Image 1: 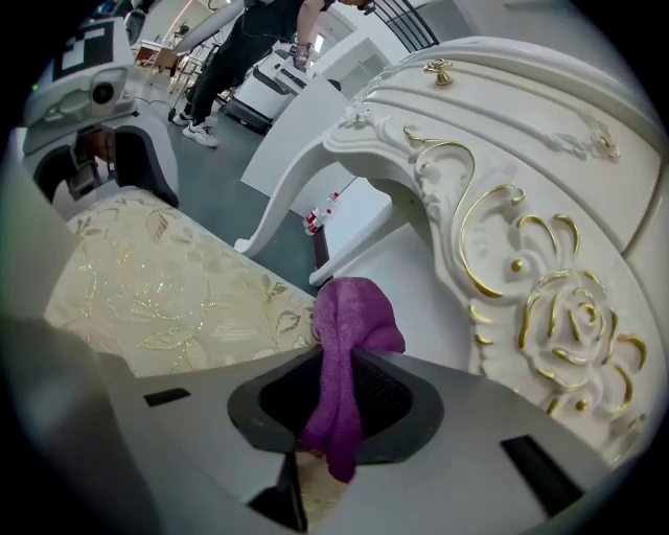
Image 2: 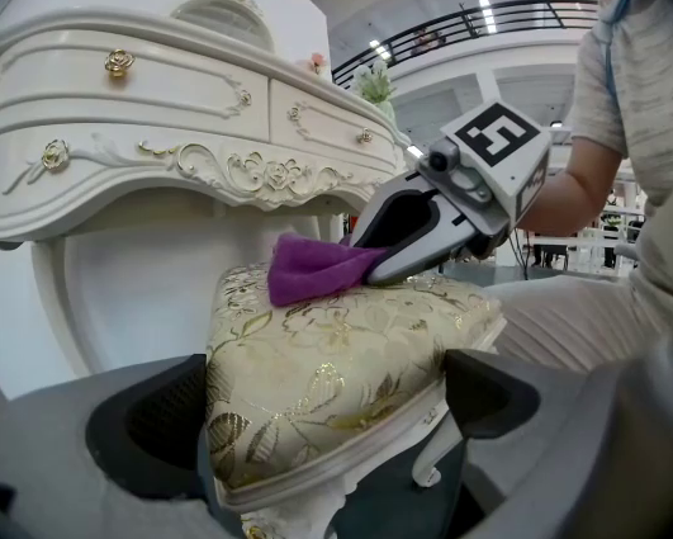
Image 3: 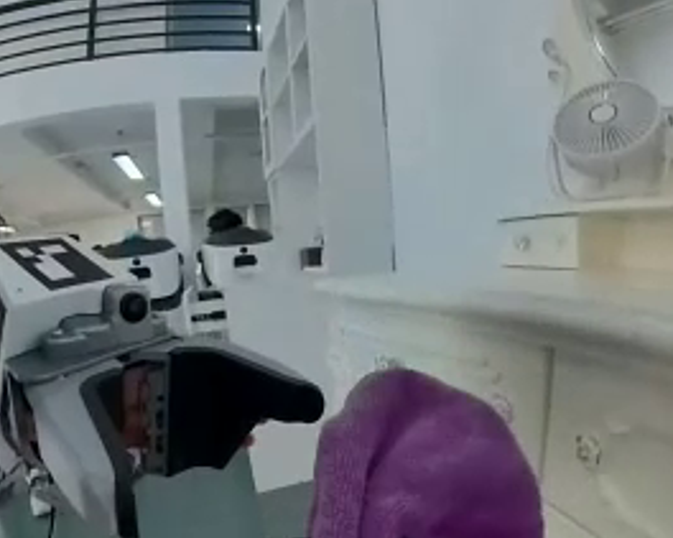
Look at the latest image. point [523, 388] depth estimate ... 255 mm
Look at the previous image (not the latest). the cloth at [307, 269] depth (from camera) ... 140 mm
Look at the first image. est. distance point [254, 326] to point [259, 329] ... 4 mm
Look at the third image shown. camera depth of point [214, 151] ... 4521 mm
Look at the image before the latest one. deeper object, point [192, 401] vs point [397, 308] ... Point [397, 308]
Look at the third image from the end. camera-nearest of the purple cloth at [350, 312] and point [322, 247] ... The purple cloth at [350, 312]
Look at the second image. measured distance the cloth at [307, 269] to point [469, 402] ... 129 mm
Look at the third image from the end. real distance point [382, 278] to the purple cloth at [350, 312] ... 495 mm
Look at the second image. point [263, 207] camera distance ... 250 mm
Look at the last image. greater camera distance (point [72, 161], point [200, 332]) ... Point [72, 161]
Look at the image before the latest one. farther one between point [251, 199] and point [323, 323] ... Point [251, 199]
